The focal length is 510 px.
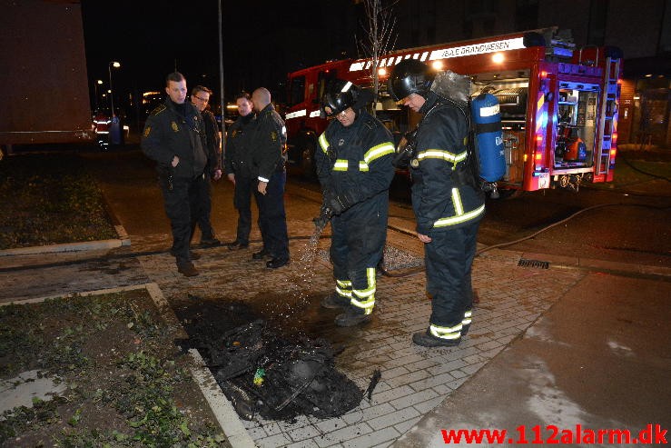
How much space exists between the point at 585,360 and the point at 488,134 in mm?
1788

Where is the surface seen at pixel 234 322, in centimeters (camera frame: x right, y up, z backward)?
(-88, -85, -445)

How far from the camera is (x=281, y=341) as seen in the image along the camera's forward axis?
159 inches

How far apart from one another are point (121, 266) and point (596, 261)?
573cm

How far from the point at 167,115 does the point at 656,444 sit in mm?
5149

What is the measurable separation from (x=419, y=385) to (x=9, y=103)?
3.00 meters

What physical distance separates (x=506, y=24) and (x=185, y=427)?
31396mm

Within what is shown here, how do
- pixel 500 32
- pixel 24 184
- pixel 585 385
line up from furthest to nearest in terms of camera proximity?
pixel 500 32
pixel 24 184
pixel 585 385

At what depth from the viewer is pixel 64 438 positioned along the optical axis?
2752mm

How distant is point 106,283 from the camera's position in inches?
215

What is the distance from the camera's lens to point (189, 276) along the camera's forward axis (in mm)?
5676

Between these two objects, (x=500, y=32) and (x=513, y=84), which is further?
(x=500, y=32)

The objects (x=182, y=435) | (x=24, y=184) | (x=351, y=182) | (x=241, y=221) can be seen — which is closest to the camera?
(x=182, y=435)

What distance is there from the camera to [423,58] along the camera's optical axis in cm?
1070

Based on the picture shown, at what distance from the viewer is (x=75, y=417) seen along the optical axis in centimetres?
288

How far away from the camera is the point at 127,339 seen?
12.9ft

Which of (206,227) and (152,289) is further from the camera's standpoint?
(206,227)

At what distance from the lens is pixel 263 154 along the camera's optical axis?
5812 mm

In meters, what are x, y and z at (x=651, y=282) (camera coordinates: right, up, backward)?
(3.36, -0.62, -5.44)

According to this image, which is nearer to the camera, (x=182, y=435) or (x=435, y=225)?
(x=182, y=435)

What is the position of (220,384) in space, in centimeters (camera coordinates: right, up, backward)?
(-77, -108, -343)

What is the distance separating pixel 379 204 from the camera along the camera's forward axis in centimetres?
435

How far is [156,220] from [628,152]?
2072 cm
